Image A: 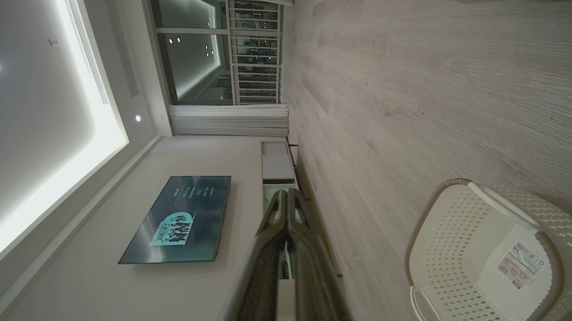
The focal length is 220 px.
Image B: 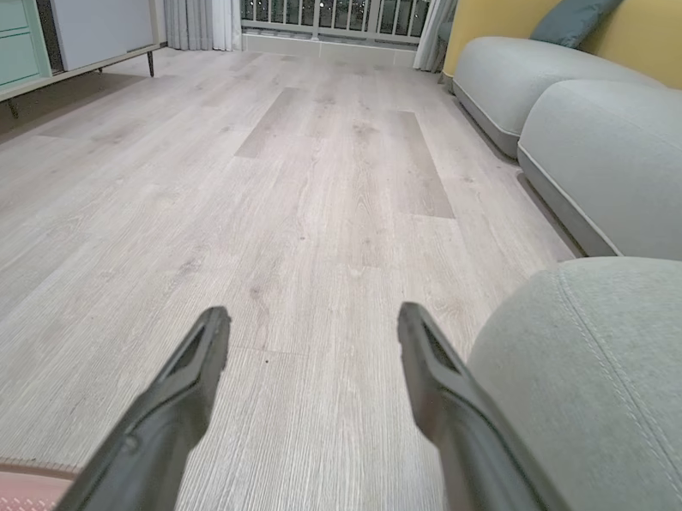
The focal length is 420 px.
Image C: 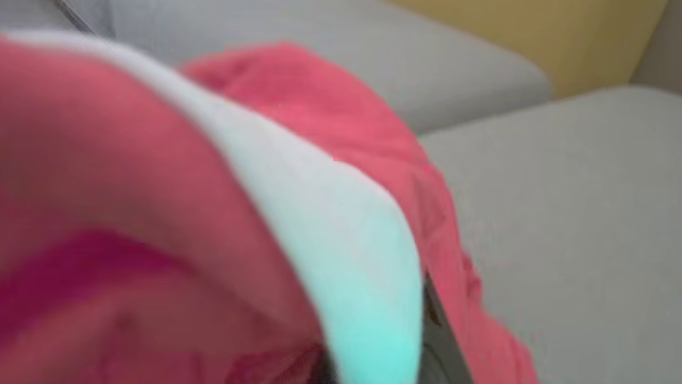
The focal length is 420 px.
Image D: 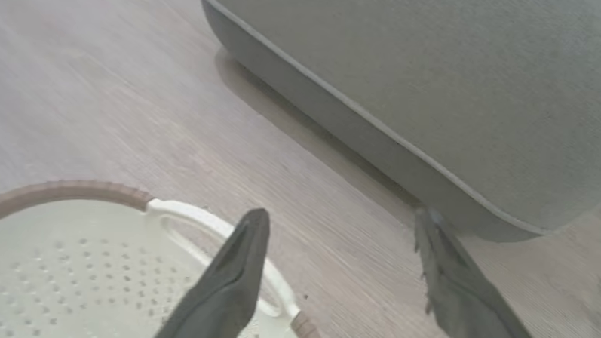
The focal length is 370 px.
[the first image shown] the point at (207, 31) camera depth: 12.9 feet
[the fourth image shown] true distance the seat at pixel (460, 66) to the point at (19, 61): 1.7 feet
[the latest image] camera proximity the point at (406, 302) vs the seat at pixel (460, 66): The seat at pixel (460, 66)
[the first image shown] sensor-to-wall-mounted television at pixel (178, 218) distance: 6.1 feet
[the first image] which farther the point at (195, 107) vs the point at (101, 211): The point at (195, 107)
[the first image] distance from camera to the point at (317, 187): 6.8 feet
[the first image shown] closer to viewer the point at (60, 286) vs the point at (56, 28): The point at (60, 286)
